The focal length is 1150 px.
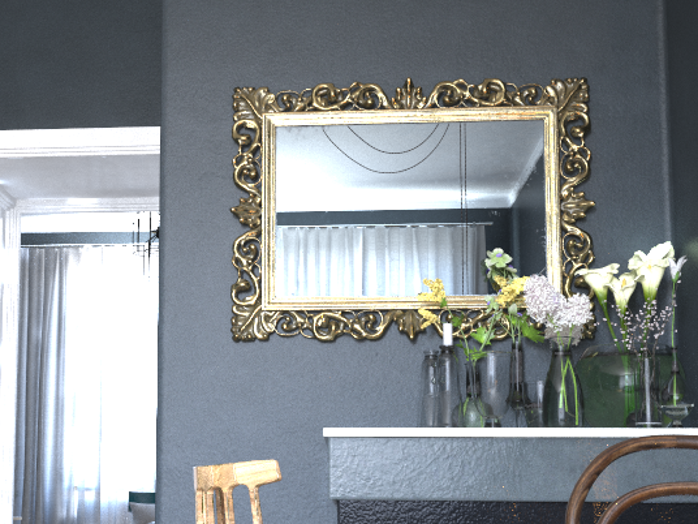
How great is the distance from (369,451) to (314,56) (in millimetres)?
1362

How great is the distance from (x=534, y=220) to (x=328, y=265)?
2.00ft

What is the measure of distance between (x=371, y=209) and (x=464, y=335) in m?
0.47

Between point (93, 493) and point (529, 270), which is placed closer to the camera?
point (529, 270)

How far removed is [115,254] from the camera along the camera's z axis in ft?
30.2

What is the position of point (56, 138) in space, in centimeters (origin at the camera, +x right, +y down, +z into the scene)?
(-119, -50, 466)

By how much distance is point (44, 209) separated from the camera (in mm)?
5603

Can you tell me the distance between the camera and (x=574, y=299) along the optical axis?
120 inches

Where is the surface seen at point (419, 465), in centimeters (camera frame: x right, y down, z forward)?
(17, 48, 274)

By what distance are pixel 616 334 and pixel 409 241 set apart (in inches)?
25.5

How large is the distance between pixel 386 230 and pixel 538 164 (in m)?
0.48

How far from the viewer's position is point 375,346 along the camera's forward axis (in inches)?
134

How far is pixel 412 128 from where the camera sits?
3.50 m

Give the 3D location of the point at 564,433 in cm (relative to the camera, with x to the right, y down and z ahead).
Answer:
(50, 40, 274)

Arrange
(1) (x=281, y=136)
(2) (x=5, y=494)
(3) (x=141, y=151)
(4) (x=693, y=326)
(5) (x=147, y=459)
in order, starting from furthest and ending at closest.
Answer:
(5) (x=147, y=459), (2) (x=5, y=494), (3) (x=141, y=151), (1) (x=281, y=136), (4) (x=693, y=326)

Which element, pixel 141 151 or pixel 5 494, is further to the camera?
pixel 5 494

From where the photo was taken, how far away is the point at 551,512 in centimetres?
274

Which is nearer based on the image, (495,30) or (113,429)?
(495,30)

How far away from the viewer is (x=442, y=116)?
3.50 m

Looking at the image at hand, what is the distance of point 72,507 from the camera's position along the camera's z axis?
29.2ft

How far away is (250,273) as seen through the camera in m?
3.40

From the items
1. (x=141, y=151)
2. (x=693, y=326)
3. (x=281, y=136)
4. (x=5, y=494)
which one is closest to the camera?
(x=693, y=326)

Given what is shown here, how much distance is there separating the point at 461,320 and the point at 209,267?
2.49 ft
